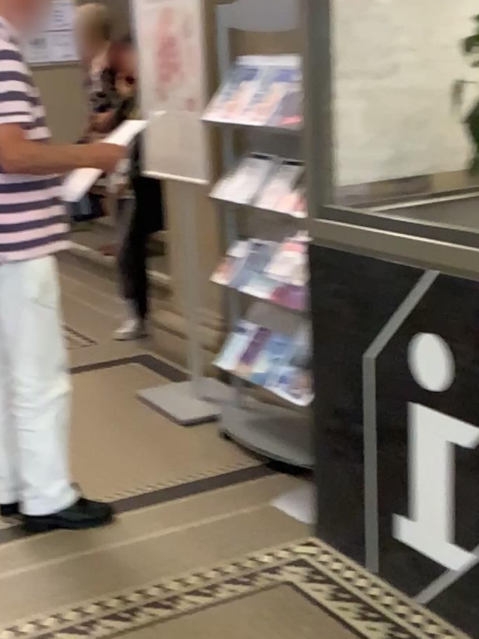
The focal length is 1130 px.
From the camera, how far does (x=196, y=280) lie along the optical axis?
177 inches

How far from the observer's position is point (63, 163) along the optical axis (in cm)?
332

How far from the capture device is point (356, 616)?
2951 millimetres

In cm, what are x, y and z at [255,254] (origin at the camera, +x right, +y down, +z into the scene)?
(6, -24, 421)

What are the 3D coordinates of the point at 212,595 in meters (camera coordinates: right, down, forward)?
(-0.07, 0.77, 3.11)

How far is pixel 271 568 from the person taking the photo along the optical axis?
3253 millimetres

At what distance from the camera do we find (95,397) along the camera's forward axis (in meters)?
4.90

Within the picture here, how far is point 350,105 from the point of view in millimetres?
3211

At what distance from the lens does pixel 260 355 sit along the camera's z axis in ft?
13.7

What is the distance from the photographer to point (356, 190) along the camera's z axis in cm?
325

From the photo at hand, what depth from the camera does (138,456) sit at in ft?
13.8

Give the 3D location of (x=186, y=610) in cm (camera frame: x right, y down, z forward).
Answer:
(-15, 79, 303)
